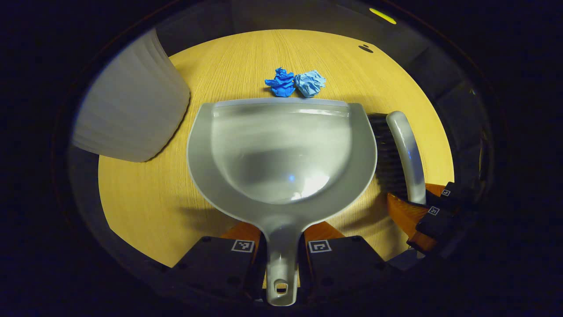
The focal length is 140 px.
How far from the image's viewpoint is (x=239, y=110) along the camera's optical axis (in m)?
0.157

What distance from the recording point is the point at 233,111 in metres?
0.157

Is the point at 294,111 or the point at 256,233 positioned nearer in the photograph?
the point at 256,233

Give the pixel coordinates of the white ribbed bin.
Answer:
(132,112)

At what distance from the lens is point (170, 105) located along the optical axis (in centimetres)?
12.0

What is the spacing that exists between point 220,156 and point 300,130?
101 mm

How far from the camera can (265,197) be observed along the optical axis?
0.491 ft

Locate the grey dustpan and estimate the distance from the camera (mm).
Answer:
[281, 154], 162 mm

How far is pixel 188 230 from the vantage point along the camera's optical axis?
0.438 ft

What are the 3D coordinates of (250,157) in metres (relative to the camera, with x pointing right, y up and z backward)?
(-0.040, 0.005, -0.161)

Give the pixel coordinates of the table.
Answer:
[145,206]

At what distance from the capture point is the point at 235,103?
154 mm

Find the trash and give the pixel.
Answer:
(283, 85)

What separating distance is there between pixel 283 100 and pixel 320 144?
0.073 metres

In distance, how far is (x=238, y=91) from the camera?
0.171 metres

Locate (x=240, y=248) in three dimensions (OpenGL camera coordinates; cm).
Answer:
(-2.8, -6.2, -7.0)

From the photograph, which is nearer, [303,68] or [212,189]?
[212,189]

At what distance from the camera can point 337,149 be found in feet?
0.522

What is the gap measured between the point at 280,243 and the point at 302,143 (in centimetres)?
12.1

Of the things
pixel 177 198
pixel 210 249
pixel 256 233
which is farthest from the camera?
pixel 177 198

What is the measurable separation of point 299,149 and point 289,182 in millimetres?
45

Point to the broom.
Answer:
[405,149]
